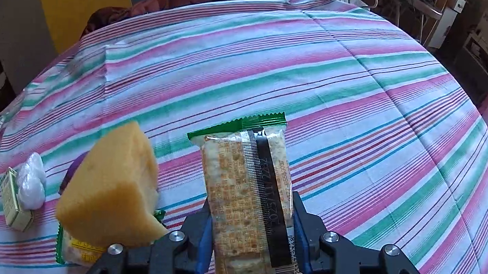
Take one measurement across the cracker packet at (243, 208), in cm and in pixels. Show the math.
Real size ≈ 4.1 cm
Edge pixels: (210, 214), (293, 201)
Size in pixels = √((293 - 210)² + (214 - 201)²) = 84 px
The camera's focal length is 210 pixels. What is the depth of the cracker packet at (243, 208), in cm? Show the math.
Depth = focal length × real size / size in pixels = 210 × 4.1 / 84 = 10.2 cm
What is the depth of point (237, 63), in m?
0.231
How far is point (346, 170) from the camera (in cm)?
16.5
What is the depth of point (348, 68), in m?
0.238
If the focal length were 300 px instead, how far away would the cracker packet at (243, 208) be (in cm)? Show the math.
Depth = focal length × real size / size in pixels = 300 × 4.1 / 84 = 14.6 cm
